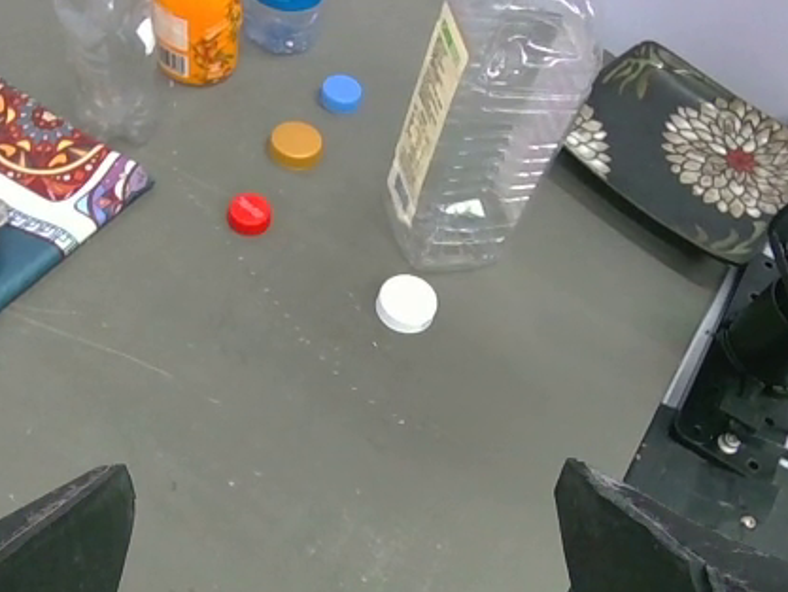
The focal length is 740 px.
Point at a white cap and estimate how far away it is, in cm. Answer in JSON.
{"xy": [409, 301], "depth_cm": 49.1}
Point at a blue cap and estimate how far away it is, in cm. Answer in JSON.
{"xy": [341, 93], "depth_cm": 58.3}
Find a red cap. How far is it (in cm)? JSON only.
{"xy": [248, 214], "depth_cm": 50.5}
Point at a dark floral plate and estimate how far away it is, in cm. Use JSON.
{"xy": [707, 163], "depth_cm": 61.5}
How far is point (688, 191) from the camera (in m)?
0.594
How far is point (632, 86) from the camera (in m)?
0.639
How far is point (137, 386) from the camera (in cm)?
44.0
